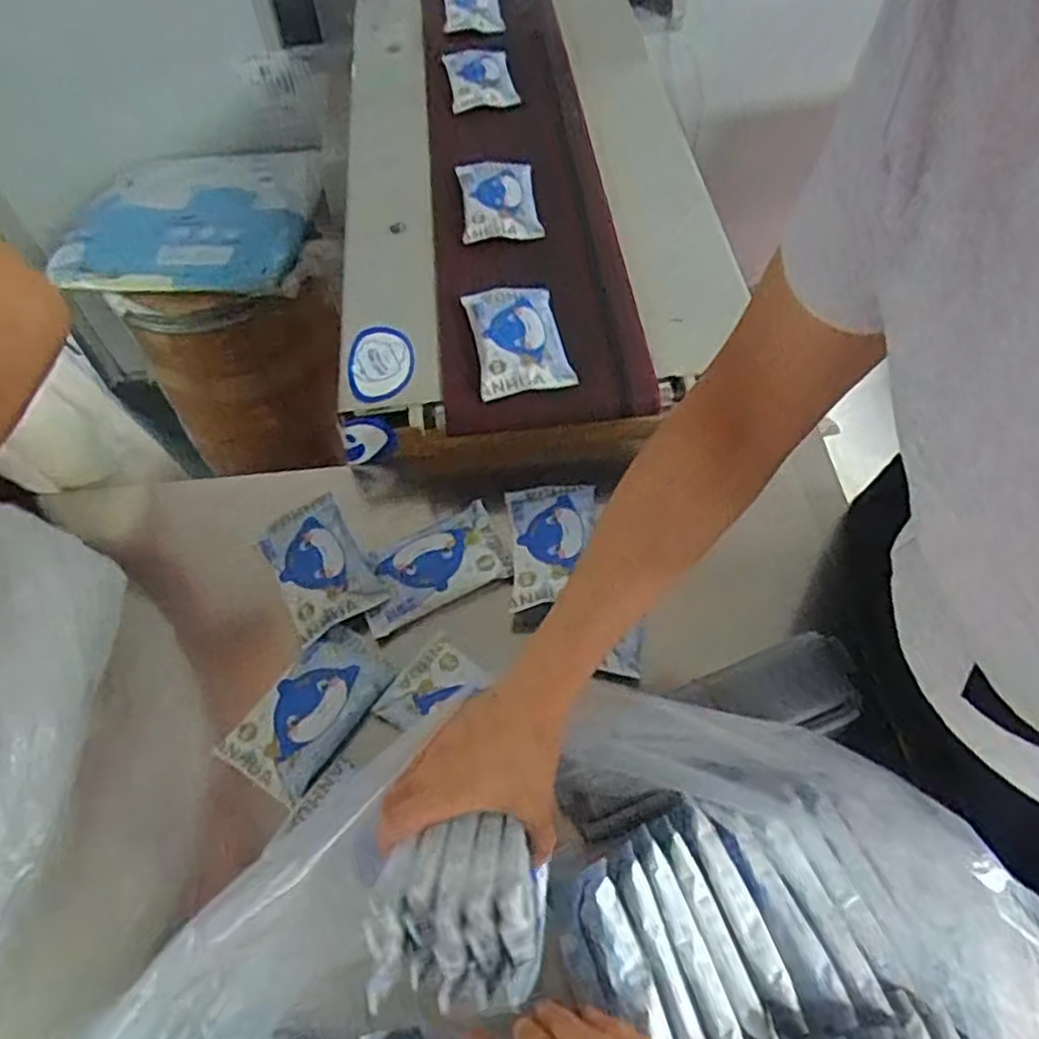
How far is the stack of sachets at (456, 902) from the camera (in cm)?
45.8
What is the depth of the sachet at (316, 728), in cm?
62.8
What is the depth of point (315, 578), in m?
0.69
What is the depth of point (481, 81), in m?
1.04
